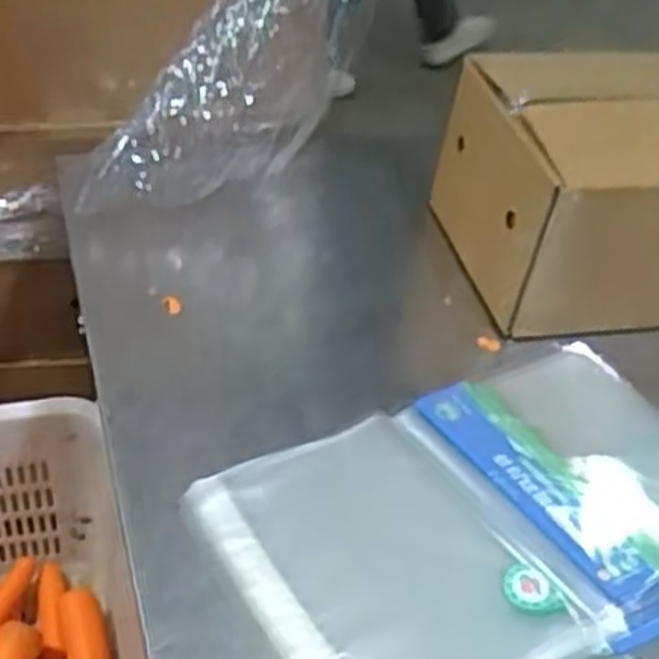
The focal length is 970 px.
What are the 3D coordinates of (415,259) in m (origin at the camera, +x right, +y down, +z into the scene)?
(0.089, -0.069, 1.026)

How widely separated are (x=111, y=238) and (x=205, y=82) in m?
0.191

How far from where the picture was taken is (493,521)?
2.465ft

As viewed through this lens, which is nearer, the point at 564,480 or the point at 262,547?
the point at 262,547

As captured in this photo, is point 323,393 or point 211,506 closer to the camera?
point 211,506

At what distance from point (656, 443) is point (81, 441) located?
601 mm

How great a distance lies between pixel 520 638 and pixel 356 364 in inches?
12.36

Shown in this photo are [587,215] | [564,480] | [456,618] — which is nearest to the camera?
[456,618]

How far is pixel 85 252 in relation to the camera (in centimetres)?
98.9

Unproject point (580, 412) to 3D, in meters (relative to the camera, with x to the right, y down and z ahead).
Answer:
(0.235, 0.080, 0.914)

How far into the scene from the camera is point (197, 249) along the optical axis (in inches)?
42.09

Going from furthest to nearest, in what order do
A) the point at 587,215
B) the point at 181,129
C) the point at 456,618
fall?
the point at 181,129
the point at 587,215
the point at 456,618

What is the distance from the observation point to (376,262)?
1017 millimetres

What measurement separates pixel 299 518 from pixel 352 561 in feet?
0.179

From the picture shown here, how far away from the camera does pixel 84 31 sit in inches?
45.00

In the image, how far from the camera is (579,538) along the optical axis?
76.2 cm

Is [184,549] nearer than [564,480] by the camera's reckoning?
Yes

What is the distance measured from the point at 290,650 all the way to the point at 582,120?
0.596m

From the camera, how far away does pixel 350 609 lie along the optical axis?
0.691 metres

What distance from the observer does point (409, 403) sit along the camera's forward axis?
33.90 inches

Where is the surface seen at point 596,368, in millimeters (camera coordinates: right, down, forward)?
(255, 40, 941)

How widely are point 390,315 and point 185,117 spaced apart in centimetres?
30.5

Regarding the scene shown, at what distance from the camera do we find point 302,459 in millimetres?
790
